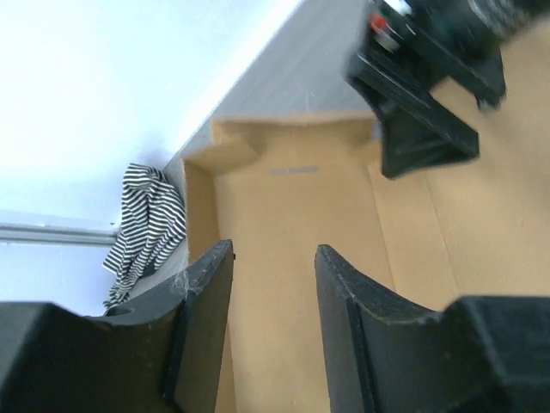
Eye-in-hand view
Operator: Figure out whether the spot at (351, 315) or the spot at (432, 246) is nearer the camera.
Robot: spot at (351, 315)
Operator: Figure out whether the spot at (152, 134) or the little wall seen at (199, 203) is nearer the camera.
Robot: little wall seen at (199, 203)
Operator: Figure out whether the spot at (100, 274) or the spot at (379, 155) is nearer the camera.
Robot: spot at (379, 155)
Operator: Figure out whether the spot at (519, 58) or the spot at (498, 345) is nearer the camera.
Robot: spot at (498, 345)
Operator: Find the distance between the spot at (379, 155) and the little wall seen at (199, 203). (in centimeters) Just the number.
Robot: 20.9
